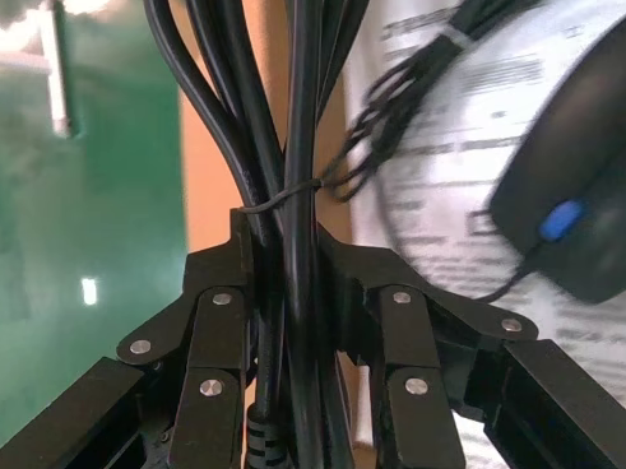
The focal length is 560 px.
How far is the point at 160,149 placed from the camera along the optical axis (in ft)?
5.228

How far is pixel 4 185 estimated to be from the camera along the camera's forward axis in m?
2.107

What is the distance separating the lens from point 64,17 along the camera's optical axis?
1824mm

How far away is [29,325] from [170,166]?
100.4cm

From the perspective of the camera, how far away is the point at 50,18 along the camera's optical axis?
1.831 metres

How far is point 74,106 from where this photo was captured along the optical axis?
1815 mm

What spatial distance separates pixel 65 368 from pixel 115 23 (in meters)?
1.216

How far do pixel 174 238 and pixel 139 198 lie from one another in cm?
19.5

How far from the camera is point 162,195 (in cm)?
159.8

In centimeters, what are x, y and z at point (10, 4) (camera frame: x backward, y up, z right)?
(-199.2, 89.5, -117.0)

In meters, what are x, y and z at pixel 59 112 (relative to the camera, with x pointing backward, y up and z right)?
(-1.837, 0.427, -0.889)

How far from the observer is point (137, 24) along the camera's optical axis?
1623mm

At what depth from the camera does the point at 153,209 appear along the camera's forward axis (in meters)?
1.619

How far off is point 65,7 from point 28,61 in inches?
9.49
